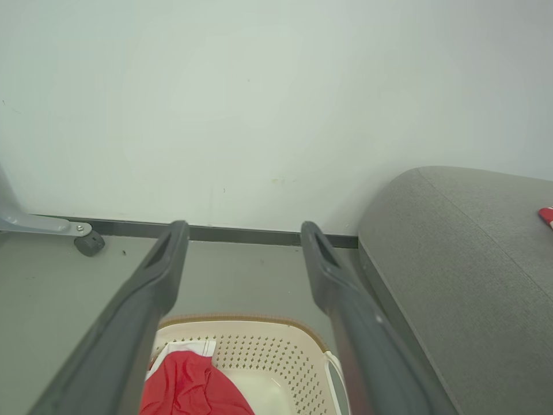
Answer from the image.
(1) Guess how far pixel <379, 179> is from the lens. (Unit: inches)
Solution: about 30 inches
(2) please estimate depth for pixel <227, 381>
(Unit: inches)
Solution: about 19 inches
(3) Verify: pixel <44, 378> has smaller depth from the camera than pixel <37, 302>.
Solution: yes
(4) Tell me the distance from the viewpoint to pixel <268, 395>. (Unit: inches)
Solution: about 19 inches
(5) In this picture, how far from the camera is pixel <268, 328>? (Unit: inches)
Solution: about 18 inches
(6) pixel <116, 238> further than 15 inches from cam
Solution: yes
